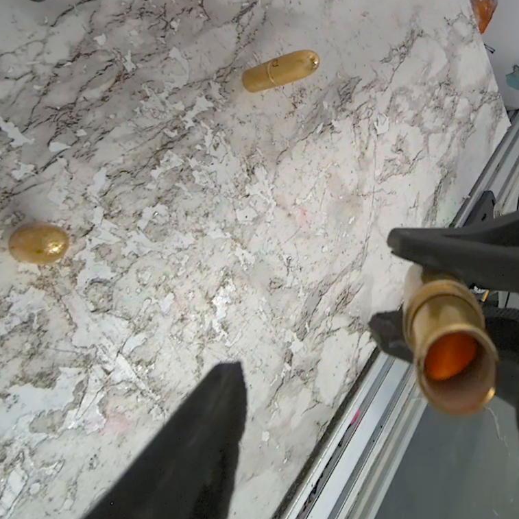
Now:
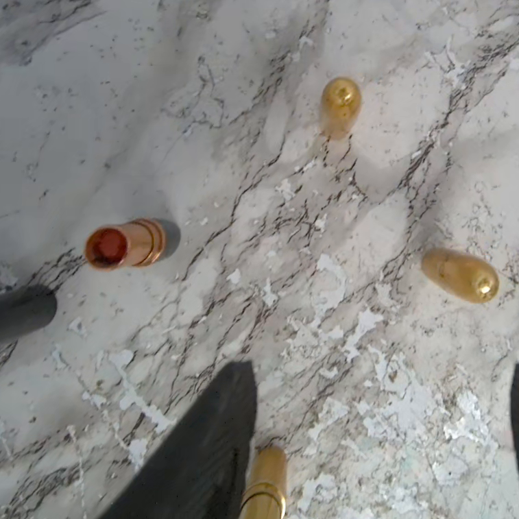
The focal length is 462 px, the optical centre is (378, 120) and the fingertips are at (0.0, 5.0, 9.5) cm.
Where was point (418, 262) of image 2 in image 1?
[240, 75]
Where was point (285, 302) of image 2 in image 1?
[142, 72]
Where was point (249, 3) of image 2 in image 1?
out of view
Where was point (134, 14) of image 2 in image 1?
out of view
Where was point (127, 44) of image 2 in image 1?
out of view
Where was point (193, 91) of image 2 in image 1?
out of view
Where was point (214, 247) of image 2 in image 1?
[84, 10]
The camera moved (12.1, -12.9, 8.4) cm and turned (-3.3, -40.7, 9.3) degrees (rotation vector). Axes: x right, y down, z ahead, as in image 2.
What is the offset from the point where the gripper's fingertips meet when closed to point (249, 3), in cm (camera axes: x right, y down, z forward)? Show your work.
Same point in image 1: out of view, so can't triangulate
Depth by eye ≈ 26.2 cm
Right of the camera ≈ -7.3 cm
Down from the camera ≈ -6.2 cm
From the fingertips = (right, down, depth) - fingertips = (-7.3, -6.2, 26.2) - (0.0, 5.0, 9.5) = (-7.3, -11.2, 16.7) cm
Between the fingers? no
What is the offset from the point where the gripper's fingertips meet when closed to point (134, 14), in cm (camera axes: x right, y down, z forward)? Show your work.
Same point in image 1: out of view, so can't triangulate
Depth by eye ≈ 25.1 cm
Right of the camera ≈ -13.3 cm
Down from the camera ≈ -5.4 cm
From the fingertips = (right, down, depth) - fingertips = (-13.3, -5.4, 25.1) - (0.0, 5.0, 9.5) = (-13.3, -10.4, 15.6) cm
Between the fingers? no
